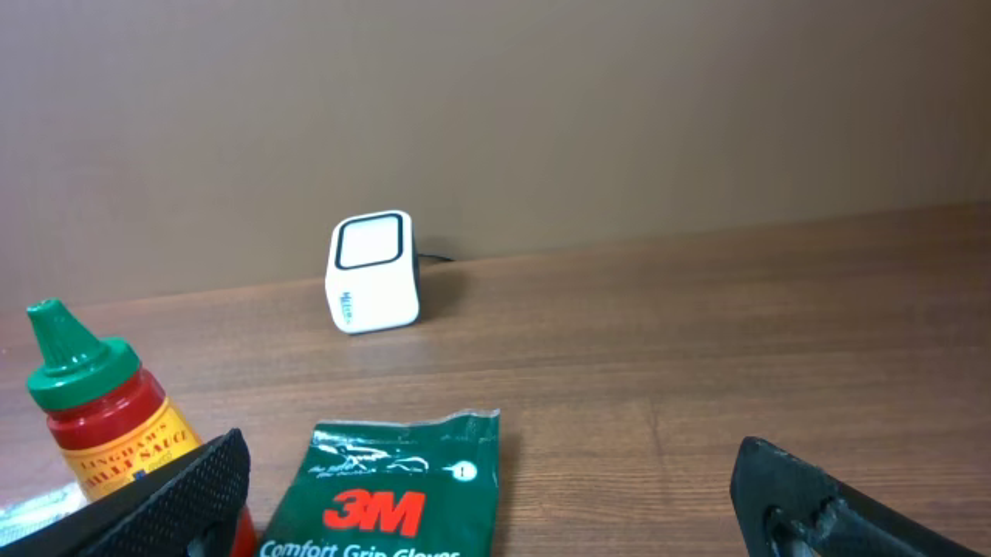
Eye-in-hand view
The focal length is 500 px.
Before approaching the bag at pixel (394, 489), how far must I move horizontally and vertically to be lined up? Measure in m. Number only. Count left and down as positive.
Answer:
(+0.060, +0.175)
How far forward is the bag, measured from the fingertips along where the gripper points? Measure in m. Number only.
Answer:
0.152
